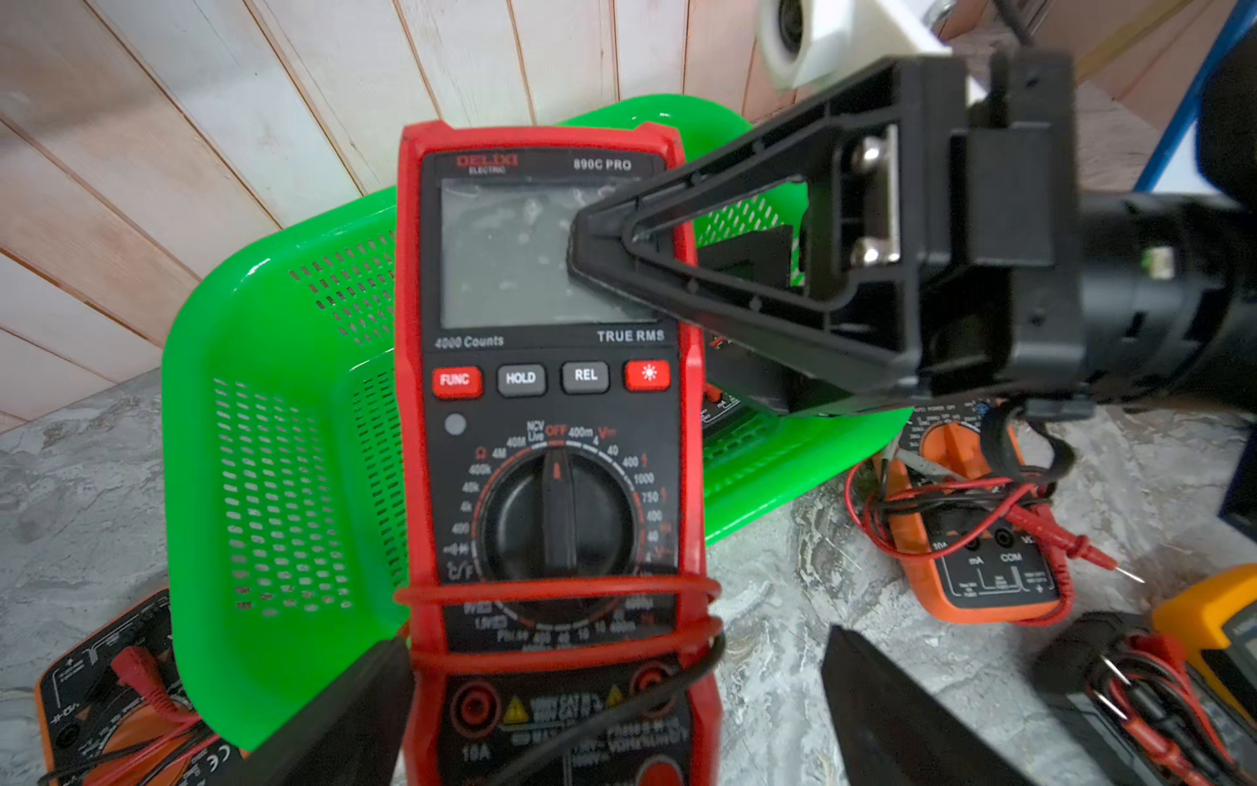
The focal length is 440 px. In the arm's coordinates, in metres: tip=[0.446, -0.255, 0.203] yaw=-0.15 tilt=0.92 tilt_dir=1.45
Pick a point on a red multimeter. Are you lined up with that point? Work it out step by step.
Red multimeter: at (556, 596)
Spot straight below the gripper: (618, 650)
Error right in the picture: about -0.013 m
Error up in the picture: about 0.010 m
Picture right, in the arm's axes = (cos(yaw), sin(yaw)) = (cos(-0.15), sin(-0.15)) = (0.989, -0.149)
Picture up, in the arm's axes = (-sin(yaw), cos(yaw)) = (0.149, 0.989)
Move = error right * picture right + error up * picture up = -0.013 * (0.989, -0.149) + 0.010 * (0.149, 0.989) = (-0.011, 0.012) m
Goal = tip + move = (0.446, -0.255) + (-0.011, 0.012) = (0.435, -0.243) m
Distance to move = sqrt((-0.011)^2 + 0.012^2) = 0.016 m
Lined up (within 0.02 m)? 0.016 < 0.02, so yes
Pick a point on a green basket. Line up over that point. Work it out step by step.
Green basket: at (285, 503)
Spot straight below the gripper: (618, 650)
Error right in the picture: about -0.199 m
Error up in the picture: about 0.066 m
Picture right, in the arm's axes = (cos(yaw), sin(yaw)) = (cos(-0.15), sin(-0.15)) = (0.989, -0.149)
Picture up, in the arm's axes = (-sin(yaw), cos(yaw)) = (0.149, 0.989)
Move = error right * picture right + error up * picture up = -0.199 * (0.989, -0.149) + 0.066 * (0.149, 0.989) = (-0.187, 0.095) m
Goal = tip + move = (0.446, -0.255) + (-0.187, 0.095) = (0.259, -0.160) m
Distance to move = sqrt((-0.187)^2 + 0.095^2) = 0.210 m
Lined up before the move (within 0.02 m)? 0.210 >= 0.02, so no
